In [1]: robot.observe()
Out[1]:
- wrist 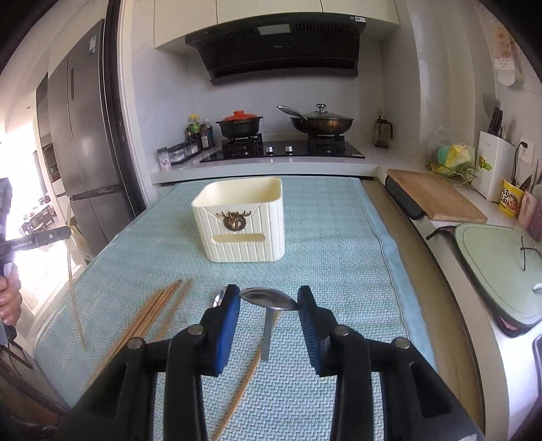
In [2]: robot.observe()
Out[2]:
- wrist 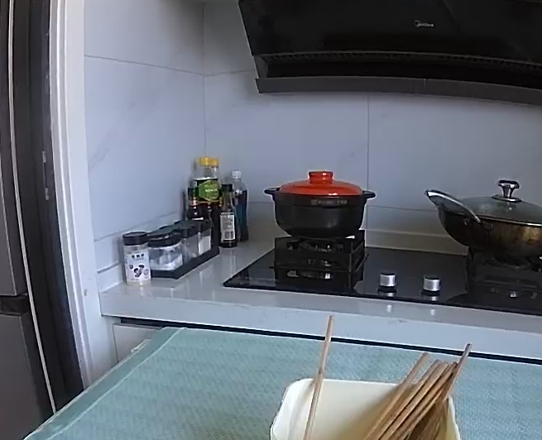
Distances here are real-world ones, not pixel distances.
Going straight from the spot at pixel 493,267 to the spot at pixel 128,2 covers 101 centimeters.
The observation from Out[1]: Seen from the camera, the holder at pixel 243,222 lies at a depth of 35 centimeters.
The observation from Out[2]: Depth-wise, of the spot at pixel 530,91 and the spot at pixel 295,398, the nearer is the spot at pixel 295,398.
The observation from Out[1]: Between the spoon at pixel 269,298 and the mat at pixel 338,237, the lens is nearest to the spoon.
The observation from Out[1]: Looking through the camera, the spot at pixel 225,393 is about 20 centimeters away.
